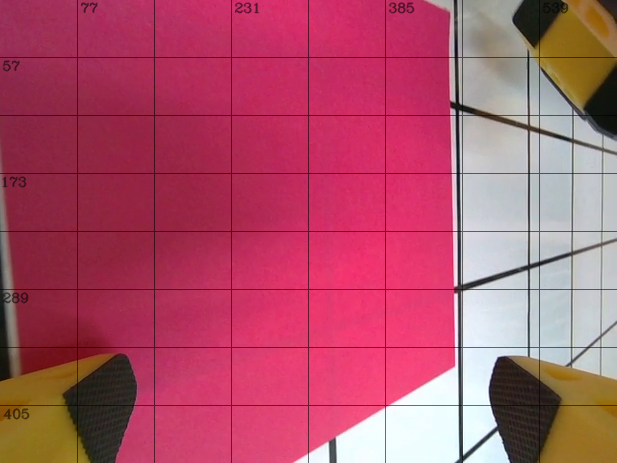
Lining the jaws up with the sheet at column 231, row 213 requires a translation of 2.5 cm left and 2.5 cm up.
